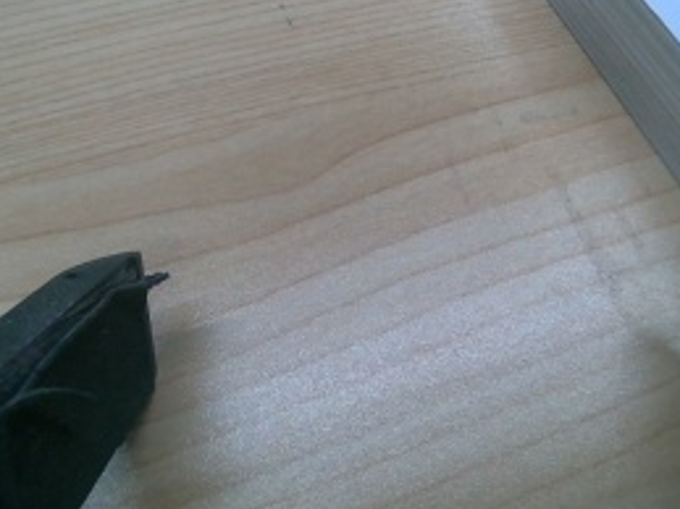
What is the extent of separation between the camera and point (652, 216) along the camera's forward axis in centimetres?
10.9

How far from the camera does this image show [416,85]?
12.5 cm

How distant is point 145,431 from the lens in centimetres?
9.8

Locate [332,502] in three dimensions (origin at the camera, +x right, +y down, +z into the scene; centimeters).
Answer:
(-0.1, 4.0, 9.2)

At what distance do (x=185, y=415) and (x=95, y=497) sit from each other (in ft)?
0.060

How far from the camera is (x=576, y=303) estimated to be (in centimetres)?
10.3

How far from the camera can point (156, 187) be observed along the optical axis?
11.8 centimetres

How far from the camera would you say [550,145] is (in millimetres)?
117

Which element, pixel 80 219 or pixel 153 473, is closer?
pixel 153 473

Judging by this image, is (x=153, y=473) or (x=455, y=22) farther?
(x=455, y=22)

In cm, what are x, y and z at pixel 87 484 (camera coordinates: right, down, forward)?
(-3.2, 2.9, 7.4)

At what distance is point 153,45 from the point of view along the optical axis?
0.440 ft

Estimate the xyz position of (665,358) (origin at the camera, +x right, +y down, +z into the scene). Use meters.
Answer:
(0.057, 0.018, 0.098)

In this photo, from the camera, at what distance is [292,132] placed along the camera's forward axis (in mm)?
122

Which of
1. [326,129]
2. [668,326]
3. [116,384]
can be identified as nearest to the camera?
[116,384]

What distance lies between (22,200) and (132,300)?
5.4cm

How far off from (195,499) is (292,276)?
4.1cm

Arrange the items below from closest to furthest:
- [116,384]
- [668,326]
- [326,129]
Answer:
[116,384], [668,326], [326,129]

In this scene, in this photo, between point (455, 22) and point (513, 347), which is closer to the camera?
point (513, 347)

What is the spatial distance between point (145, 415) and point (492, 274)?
0.066 metres

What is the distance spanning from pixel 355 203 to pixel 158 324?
0.143 ft

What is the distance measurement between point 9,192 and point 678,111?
13.4 cm

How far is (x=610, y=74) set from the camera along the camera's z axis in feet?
0.396
